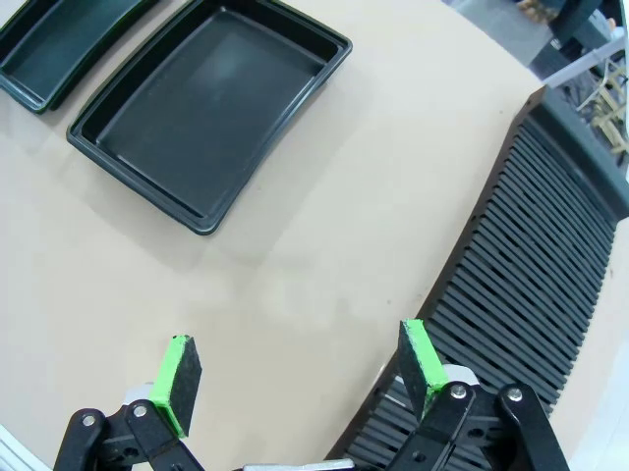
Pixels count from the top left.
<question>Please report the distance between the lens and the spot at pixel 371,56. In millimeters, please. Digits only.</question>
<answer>286</answer>
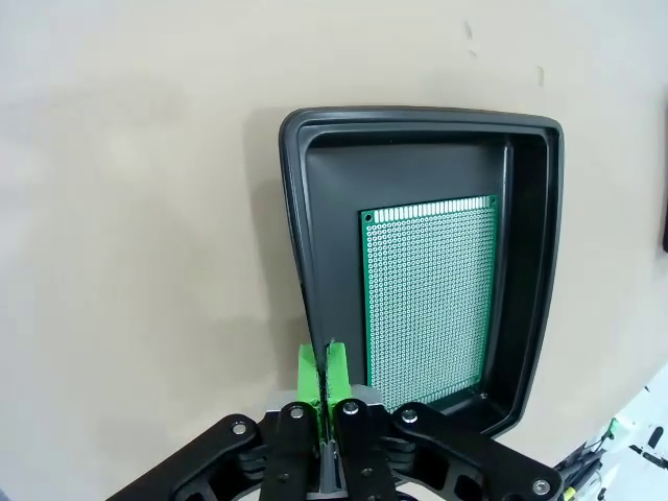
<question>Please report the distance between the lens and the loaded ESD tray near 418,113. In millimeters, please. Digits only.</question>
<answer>123</answer>
